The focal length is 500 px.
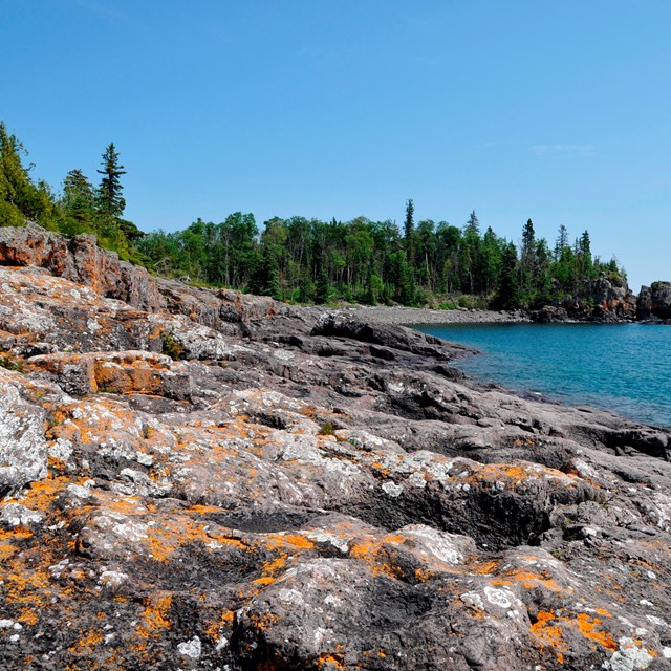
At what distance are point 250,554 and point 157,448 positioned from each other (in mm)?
3005

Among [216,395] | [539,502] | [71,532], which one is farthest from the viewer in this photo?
[216,395]

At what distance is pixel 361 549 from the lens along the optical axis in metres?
5.44

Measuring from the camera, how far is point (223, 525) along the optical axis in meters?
6.04

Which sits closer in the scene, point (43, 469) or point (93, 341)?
point (43, 469)

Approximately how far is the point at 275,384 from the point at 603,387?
30561mm

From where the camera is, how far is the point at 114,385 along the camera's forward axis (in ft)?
35.7

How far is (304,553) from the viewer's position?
5359mm

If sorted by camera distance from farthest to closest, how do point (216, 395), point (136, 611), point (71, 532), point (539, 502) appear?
point (216, 395) → point (539, 502) → point (71, 532) → point (136, 611)

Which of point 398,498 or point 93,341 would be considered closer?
point 398,498

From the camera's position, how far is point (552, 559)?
5.57 meters

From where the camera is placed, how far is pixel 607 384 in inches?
1547

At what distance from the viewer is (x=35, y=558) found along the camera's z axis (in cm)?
477

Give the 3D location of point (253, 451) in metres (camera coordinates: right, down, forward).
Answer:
(-1.46, 2.05, 8.83)

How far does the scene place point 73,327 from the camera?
46.1 feet

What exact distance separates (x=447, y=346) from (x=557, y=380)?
1981 cm

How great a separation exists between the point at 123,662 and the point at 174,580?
105 centimetres

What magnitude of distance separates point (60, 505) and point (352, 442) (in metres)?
5.54

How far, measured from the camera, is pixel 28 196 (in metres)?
40.4

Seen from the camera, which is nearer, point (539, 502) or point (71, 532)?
point (71, 532)

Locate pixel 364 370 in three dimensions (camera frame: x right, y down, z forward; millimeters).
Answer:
(1254, 1528, 21703)

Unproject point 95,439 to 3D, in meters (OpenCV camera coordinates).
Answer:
(-3.36, 1.46, 7.00)

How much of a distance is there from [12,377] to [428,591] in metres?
6.91
